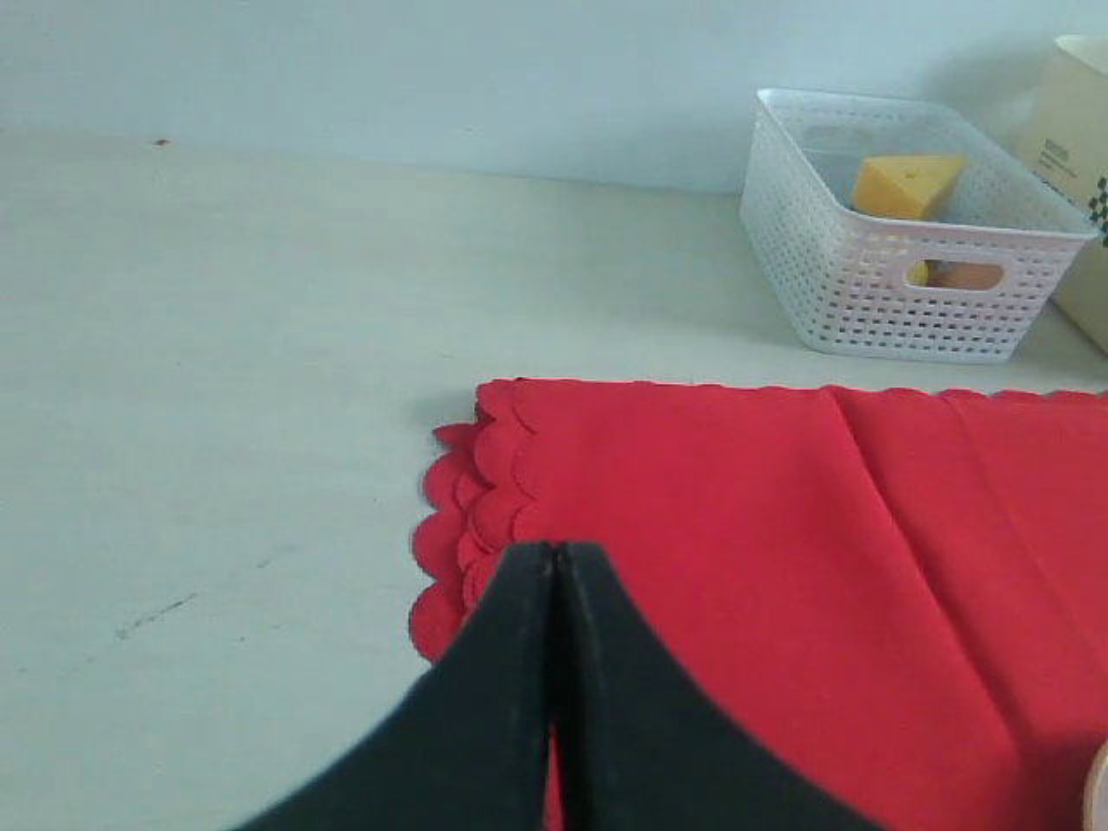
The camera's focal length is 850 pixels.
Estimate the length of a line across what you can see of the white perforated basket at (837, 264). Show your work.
Actual size ≈ 22.1 cm
Edge pixels: (741, 215), (1082, 244)
Apparent size = sqrt((1082 - 741)^2 + (244 - 215)^2) = 342 px
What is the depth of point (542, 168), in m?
0.662
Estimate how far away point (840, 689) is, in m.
0.306
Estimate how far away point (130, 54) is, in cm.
60.7
